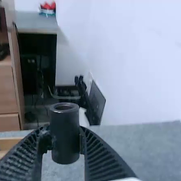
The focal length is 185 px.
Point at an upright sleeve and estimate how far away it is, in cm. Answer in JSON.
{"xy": [64, 123], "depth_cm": 11.4}
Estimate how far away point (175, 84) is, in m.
0.572
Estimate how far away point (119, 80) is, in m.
0.947
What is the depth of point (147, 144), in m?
0.495
